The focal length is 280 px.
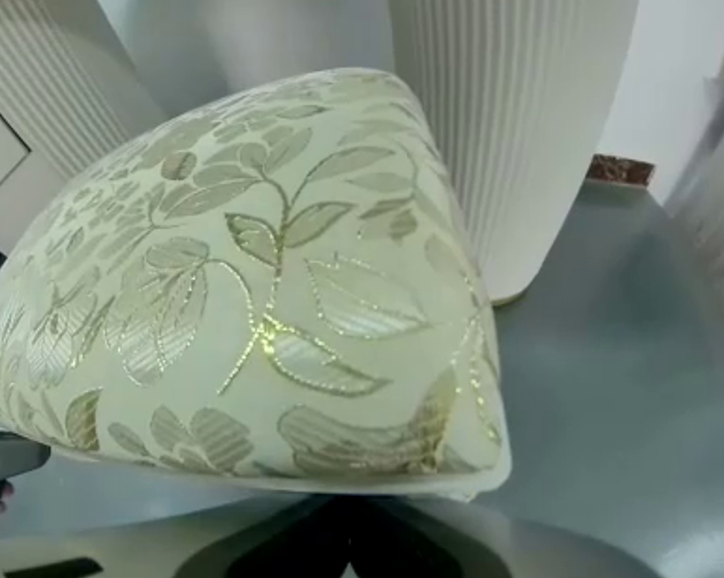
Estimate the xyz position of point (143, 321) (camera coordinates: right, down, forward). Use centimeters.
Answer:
(-6.6, 0.7, 7.2)

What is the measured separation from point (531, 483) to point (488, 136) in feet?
1.567

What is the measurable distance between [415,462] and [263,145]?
116 mm

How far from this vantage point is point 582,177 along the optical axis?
1.108 ft

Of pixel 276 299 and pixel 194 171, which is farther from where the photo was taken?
pixel 194 171

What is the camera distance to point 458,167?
0.336 metres

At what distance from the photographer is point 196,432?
0.059 m

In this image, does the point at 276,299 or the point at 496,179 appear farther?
the point at 496,179

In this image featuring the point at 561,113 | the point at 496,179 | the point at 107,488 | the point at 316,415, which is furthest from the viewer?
the point at 107,488

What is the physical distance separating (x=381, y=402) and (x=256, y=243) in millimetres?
60

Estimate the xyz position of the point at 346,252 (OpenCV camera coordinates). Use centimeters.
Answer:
(-0.4, -0.9, 6.6)

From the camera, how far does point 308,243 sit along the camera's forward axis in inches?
2.82

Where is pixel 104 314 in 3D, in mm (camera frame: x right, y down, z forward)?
(-89, 5, 77)

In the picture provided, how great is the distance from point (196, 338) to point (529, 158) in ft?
1.204

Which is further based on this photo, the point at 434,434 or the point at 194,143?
the point at 194,143

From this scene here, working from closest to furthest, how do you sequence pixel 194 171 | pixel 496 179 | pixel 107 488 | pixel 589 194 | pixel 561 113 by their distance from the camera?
pixel 194 171 → pixel 561 113 → pixel 496 179 → pixel 107 488 → pixel 589 194

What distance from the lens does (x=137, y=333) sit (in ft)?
0.230

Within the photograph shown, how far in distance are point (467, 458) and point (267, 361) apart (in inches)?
2.30

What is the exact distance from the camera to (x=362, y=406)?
6.0cm

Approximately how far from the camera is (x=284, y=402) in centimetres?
6.0

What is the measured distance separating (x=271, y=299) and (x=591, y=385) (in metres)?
0.572

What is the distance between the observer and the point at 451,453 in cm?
6.3

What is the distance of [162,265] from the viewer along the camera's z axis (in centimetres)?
8.4
